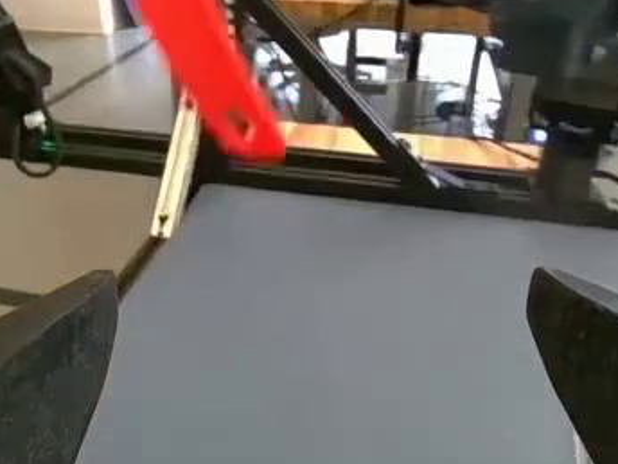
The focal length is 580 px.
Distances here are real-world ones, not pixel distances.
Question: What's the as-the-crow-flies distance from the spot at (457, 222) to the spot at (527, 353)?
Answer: 18.8 centimeters

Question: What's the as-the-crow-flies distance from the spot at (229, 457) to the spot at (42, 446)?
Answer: 29.2 centimeters

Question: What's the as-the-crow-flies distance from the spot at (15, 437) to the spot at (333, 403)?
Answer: 33.3 centimeters

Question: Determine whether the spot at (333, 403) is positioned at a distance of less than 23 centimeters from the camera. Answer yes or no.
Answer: no

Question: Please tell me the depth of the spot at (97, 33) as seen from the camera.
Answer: 360.5 centimeters

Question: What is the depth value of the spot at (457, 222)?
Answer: 59.4 centimeters

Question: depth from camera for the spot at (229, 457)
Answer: 35.1 centimeters

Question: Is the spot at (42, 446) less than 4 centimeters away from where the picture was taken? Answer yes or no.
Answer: no

